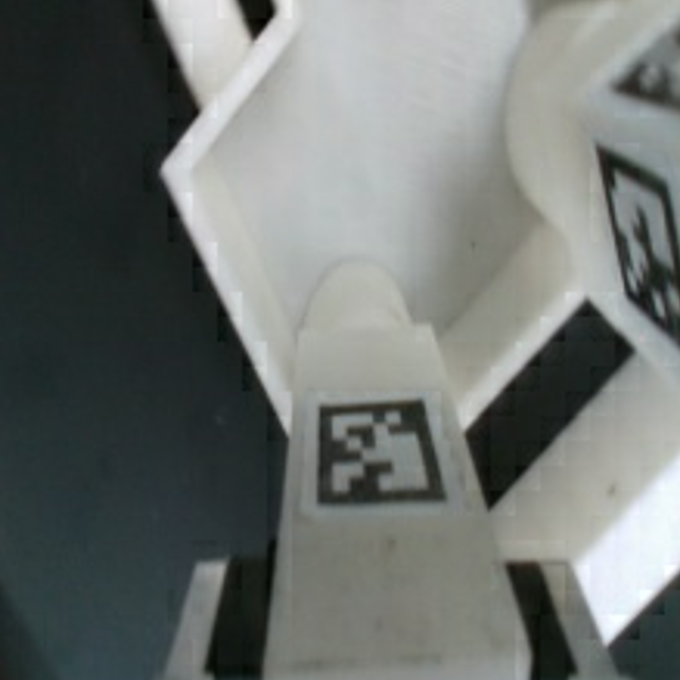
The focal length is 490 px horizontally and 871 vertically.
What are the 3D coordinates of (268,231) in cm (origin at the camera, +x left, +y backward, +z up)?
(2.0, -13.9, 1.7)

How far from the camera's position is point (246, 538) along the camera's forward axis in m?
0.158

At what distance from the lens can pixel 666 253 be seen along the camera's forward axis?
0.255ft

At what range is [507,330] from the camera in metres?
0.127

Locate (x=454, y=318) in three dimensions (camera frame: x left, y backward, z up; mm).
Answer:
(-35, -147, 4)

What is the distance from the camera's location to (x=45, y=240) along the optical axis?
13.6cm

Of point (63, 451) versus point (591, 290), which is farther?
point (63, 451)

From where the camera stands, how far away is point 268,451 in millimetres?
153

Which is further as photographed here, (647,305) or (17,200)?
(17,200)

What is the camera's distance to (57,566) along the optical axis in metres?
0.156

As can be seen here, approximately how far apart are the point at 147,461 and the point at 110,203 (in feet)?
0.147

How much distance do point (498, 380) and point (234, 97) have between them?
2.91 inches

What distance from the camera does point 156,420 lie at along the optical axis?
148mm

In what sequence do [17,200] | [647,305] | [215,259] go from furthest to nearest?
[17,200]
[215,259]
[647,305]

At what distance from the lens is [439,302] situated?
0.146 metres

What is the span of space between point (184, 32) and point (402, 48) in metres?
0.055

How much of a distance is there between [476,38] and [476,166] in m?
0.019

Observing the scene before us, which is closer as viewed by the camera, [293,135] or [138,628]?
[293,135]

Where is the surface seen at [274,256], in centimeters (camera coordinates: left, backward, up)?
(1.9, -14.0, 1.4)

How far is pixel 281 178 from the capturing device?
136mm

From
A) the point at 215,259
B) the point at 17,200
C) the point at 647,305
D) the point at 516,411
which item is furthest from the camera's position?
the point at 516,411

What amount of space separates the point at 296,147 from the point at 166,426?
62mm

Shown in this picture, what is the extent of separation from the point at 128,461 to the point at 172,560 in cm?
2.3
